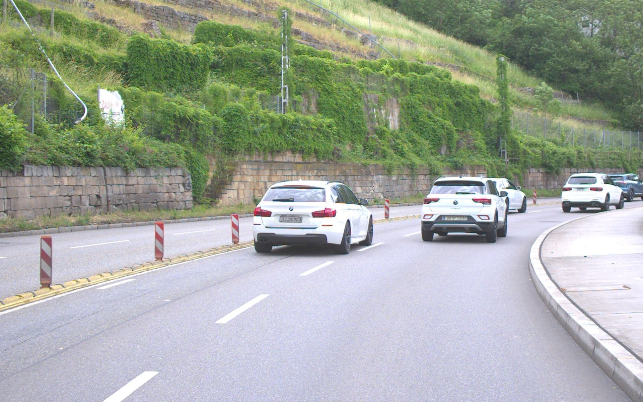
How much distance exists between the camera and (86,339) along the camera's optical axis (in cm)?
1091

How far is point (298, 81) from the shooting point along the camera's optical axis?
165 feet

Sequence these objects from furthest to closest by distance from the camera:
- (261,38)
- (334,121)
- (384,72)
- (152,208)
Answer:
1. (384,72)
2. (261,38)
3. (334,121)
4. (152,208)

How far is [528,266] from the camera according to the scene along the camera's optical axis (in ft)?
66.8

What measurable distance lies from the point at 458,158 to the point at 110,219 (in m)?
35.8

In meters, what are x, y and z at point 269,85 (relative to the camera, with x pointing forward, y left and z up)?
(54.89, 2.38, 5.27)

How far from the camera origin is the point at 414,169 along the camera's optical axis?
60.6 meters

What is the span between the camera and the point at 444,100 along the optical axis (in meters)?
68.5

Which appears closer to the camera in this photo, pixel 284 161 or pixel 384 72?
pixel 284 161

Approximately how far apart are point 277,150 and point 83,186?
16.1 metres

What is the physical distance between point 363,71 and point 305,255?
3861cm

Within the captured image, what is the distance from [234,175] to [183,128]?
12.0ft

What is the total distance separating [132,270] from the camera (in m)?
17.6

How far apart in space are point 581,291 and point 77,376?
294 inches

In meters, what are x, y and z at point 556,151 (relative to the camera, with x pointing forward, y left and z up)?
(77.14, -15.94, 3.02)

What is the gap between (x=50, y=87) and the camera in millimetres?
32508

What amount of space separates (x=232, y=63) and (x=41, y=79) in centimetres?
2208

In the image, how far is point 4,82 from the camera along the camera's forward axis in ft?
102

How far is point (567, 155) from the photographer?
7762 centimetres

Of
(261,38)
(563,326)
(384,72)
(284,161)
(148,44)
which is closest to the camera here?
(563,326)

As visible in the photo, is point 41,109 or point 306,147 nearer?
point 41,109

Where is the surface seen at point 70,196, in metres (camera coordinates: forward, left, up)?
(32.04, 6.94, 0.00)

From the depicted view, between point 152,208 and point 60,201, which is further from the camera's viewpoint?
point 152,208
